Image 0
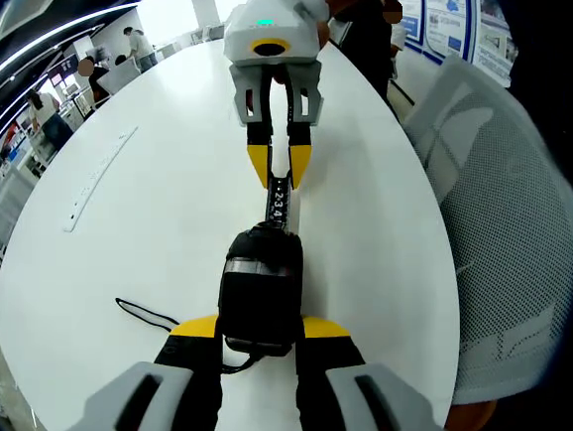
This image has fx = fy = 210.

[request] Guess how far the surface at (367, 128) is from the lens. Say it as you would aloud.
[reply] three hundred eight millimetres
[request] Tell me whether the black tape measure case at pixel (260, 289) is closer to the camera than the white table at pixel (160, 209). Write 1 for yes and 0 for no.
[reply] 1
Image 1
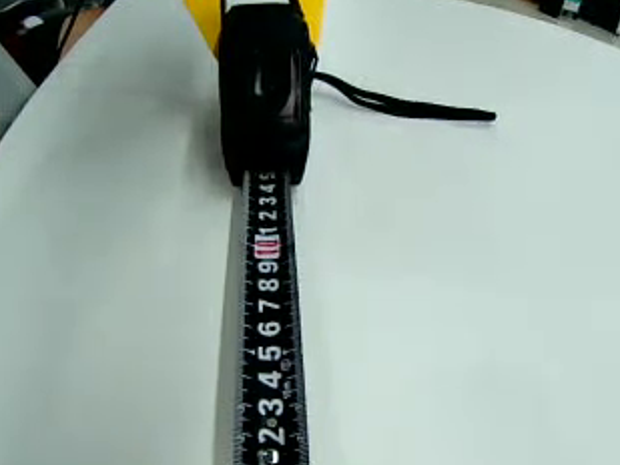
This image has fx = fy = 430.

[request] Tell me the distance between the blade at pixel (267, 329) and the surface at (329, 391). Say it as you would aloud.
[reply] thirty-five millimetres
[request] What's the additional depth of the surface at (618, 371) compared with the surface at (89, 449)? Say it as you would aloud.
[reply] thirty-eight millimetres
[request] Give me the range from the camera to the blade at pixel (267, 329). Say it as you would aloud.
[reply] one hundred fifty-two millimetres
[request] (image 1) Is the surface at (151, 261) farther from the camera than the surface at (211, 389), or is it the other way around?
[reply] the surface at (151, 261)
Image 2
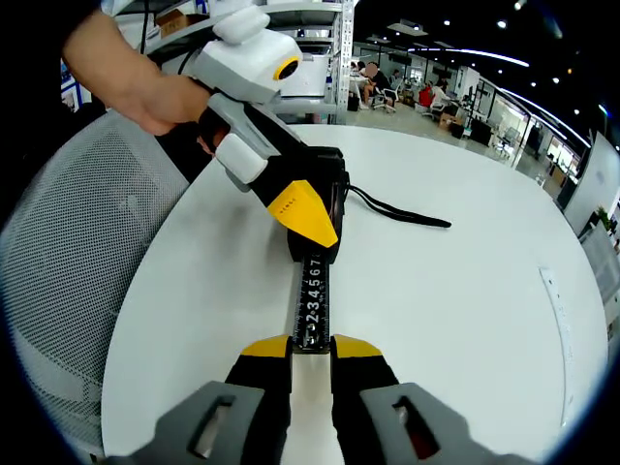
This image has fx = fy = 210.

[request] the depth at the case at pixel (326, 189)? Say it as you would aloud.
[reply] one hundred seventy-seven millimetres
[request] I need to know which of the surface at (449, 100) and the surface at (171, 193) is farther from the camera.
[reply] the surface at (449, 100)
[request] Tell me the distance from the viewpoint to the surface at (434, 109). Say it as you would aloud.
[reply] three thousand five hundred ninety-five millimetres
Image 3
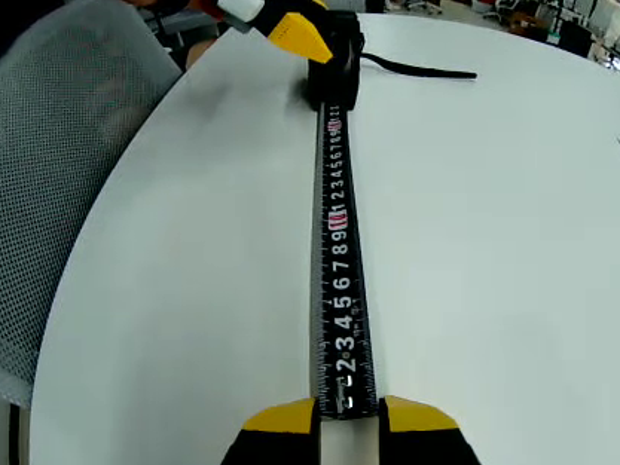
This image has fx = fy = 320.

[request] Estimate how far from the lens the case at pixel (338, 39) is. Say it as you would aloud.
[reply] two hundred twenty-four millimetres
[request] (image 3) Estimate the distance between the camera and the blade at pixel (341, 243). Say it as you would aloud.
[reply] one hundred sixty-two millimetres
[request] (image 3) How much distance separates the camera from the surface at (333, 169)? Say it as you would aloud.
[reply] one hundred ninety-eight millimetres
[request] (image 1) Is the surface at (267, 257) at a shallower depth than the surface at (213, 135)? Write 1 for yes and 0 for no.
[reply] 1
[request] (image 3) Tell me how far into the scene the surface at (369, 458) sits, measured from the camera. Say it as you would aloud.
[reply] one hundred four millimetres
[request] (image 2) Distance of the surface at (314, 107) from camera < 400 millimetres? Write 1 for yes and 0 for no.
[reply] 0
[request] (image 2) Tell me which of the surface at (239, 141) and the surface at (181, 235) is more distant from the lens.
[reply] the surface at (181, 235)
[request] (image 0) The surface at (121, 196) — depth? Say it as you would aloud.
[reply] two hundred fifty-three millimetres
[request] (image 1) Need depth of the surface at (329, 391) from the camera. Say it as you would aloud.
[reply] one hundred fifty-six millimetres
